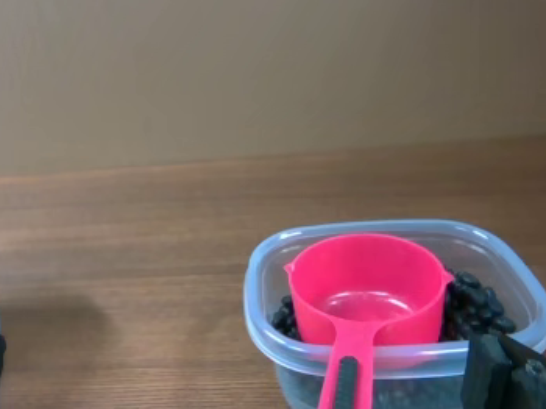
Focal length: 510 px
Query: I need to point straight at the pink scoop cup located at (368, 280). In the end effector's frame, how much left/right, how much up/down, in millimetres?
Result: Aligning the claw with the pink scoop cup located at (368, 280) in the gripper's frame takes 87 mm to the right and 129 mm down.
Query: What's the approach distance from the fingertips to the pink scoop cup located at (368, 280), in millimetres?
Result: Around 198 mm to go.
